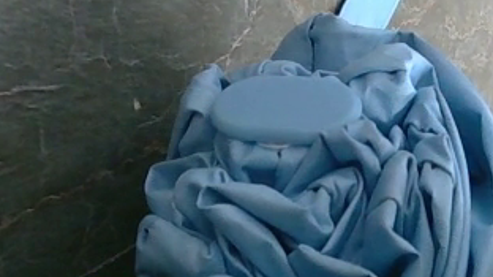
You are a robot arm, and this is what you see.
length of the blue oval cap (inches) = 0.9
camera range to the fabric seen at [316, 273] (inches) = 3.2
